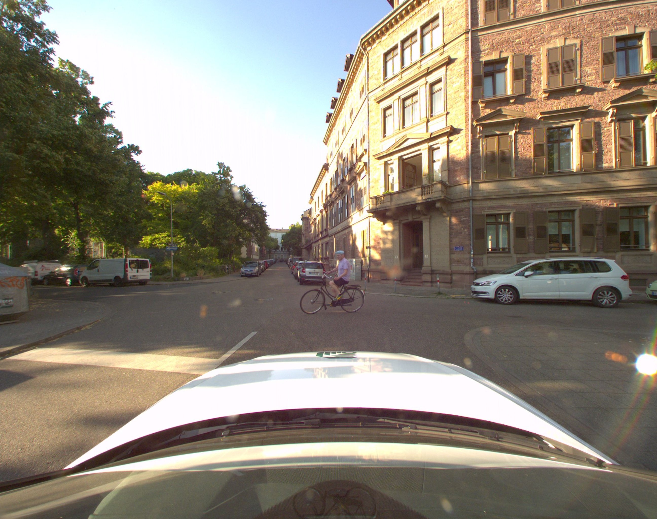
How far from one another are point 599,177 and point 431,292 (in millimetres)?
9206

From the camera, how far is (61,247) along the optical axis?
26086 millimetres

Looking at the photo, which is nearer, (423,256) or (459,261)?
(459,261)

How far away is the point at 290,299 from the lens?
9.36 m

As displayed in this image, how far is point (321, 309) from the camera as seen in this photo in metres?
6.97

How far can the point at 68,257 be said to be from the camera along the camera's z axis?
88.6 feet

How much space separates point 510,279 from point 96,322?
41.9 feet

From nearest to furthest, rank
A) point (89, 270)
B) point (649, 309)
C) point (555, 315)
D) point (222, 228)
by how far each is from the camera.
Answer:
1. point (555, 315)
2. point (649, 309)
3. point (89, 270)
4. point (222, 228)

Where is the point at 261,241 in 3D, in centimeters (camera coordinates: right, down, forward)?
(-1041, -241, 3587)

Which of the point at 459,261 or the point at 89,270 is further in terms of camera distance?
the point at 89,270

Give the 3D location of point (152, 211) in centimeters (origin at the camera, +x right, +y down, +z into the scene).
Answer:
(-2795, -704, 3811)

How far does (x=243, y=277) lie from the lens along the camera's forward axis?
23865 millimetres

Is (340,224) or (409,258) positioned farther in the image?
(340,224)

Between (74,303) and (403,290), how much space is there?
14.3 metres

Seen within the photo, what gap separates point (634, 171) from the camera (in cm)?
1101

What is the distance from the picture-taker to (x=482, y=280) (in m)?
9.30

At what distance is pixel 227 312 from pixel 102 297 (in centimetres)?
855

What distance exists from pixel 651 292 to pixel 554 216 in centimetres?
508

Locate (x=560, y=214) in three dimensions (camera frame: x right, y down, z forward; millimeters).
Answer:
(10987, -2082, 11860)

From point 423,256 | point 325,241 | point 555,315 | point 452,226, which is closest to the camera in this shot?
point 555,315

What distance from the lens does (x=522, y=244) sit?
11975 millimetres

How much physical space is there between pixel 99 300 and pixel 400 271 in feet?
48.9

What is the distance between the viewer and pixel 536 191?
38.7 ft
